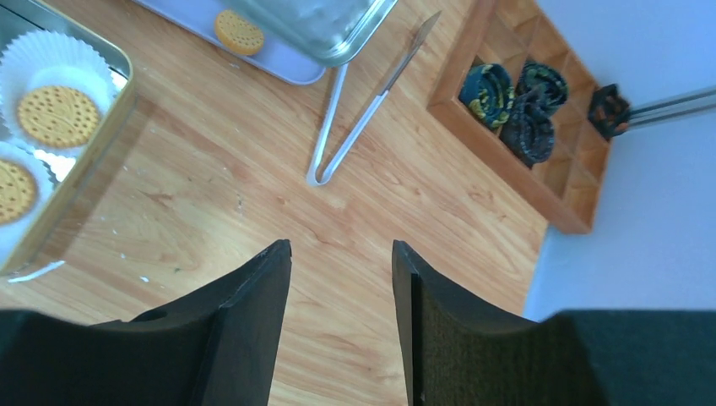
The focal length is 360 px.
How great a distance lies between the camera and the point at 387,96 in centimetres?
45.8

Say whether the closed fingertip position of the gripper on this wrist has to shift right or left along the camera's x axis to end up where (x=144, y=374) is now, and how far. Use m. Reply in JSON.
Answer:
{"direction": "left", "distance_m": 0.024}

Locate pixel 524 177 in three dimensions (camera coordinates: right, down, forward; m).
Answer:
(0.245, -0.034, 0.523)

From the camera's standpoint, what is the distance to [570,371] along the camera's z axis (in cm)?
3.2

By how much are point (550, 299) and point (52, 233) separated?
65.6cm

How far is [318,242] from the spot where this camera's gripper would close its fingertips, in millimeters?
248

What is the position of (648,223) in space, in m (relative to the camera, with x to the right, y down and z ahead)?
(0.444, 0.034, 0.543)

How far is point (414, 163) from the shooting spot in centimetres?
47.2

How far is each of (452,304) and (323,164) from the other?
0.333m

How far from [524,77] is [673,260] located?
0.324 metres

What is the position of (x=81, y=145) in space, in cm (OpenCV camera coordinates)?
(-21.3, -4.3, 28.1)

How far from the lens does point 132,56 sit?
1.045ft

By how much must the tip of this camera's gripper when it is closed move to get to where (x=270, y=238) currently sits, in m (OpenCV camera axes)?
(-0.079, 0.018, 0.218)

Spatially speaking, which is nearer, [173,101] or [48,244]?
[48,244]

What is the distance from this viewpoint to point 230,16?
35.0 centimetres

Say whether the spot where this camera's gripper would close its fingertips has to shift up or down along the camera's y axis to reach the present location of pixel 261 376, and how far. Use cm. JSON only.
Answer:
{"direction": "down", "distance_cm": 3.0}

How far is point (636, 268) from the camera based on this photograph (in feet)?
1.722

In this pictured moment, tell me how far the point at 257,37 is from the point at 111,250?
0.235 meters

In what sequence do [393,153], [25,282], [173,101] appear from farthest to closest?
[393,153]
[173,101]
[25,282]

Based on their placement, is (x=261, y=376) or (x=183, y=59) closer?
(x=261, y=376)

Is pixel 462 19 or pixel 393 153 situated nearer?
pixel 393 153

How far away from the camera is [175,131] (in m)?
0.331

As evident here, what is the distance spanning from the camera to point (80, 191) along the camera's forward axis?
290 mm

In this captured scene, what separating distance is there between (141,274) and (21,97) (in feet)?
0.519

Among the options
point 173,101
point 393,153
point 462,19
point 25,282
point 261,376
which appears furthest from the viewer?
point 462,19

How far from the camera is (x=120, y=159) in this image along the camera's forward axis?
307mm

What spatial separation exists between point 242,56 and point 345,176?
16.4cm
